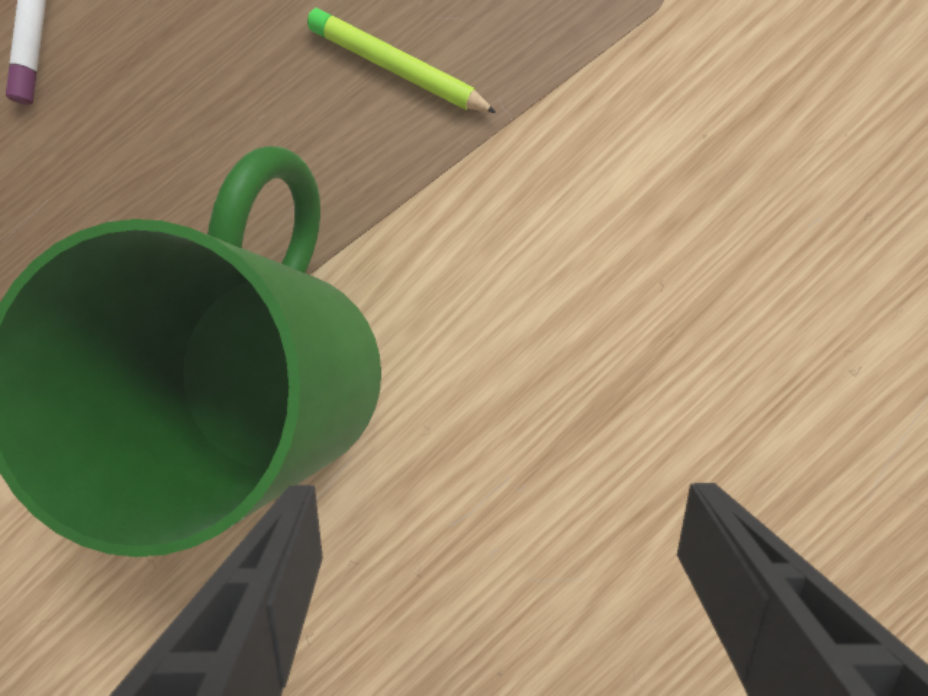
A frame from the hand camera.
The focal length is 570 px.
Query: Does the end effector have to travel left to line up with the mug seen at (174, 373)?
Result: yes
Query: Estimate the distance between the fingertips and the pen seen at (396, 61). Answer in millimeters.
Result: The gap is 202 millimeters.
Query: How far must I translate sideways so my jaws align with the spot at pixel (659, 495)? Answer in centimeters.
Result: I'd say 7.7 centimeters to the right.
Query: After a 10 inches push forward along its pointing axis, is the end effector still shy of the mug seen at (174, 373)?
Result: no
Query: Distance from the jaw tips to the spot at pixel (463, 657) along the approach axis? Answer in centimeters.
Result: 8.4 centimeters forward.
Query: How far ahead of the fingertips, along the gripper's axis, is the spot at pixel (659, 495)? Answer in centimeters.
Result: 10.5 centimeters.
